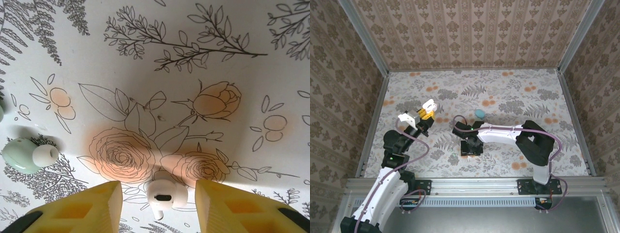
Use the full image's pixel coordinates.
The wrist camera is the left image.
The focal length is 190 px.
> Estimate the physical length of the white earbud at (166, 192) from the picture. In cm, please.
Approximately 2.2 centimetres.
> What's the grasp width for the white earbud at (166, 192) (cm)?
Approximately 1.5 centimetres.
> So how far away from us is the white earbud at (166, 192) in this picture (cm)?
Approximately 9.4 centimetres.
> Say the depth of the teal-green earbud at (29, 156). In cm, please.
Approximately 10.0 centimetres.
